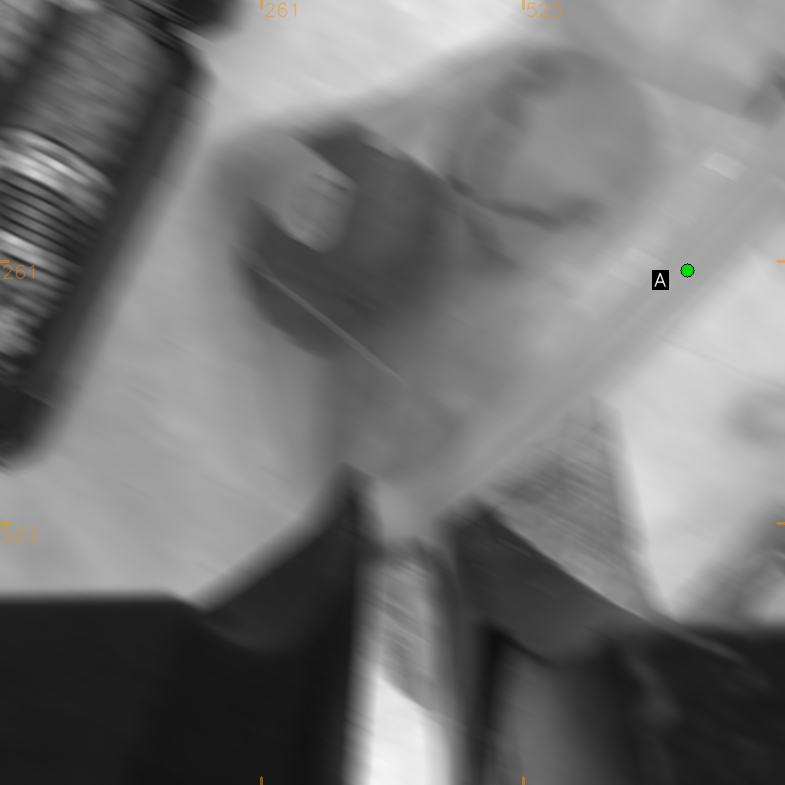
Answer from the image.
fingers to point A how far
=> 0.074 m
